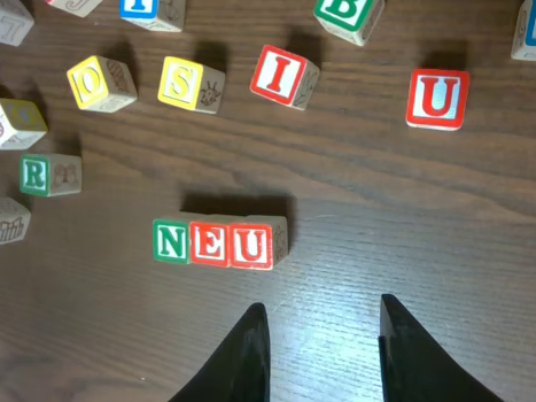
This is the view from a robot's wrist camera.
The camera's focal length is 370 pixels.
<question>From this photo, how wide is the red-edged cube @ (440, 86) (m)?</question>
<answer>About 0.030m</answer>
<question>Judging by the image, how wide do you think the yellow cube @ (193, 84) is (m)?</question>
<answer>About 0.041m</answer>
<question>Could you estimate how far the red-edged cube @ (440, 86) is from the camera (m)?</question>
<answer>About 0.201m</answer>
